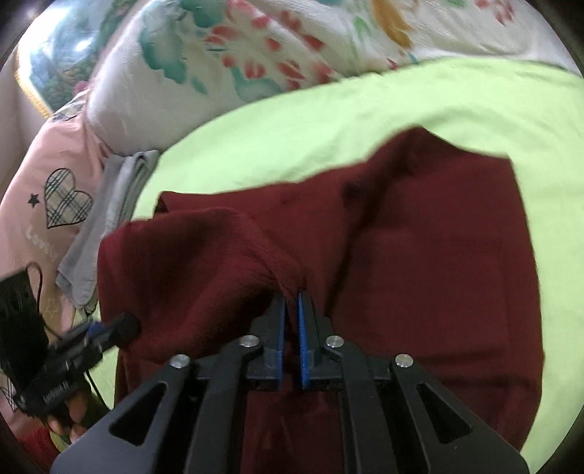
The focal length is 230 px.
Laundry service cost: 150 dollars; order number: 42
Q: which is nearer, the sweater at (419, 247) or the folded grey garment at (109, 218)
A: sweater
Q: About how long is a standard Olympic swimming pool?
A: 50 metres
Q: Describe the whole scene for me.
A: A dark red garment lies spread out and partly bunched up on a light green sheet, with black gripper parts in front of it. Behind it is white fabric printed with colourful flowers. At the left there is a folded grey cloth item beside pale pink fabric with stars and a checked patch.
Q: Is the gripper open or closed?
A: It looks closed.
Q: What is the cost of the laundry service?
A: 150 dollars
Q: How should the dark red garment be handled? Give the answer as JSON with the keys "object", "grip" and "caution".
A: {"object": "dark red garment", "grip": "pinch a fold of the fabric gently but firmly", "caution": "lift slowly and avoid pulling hard, so the fabric does not stretch or snag"}
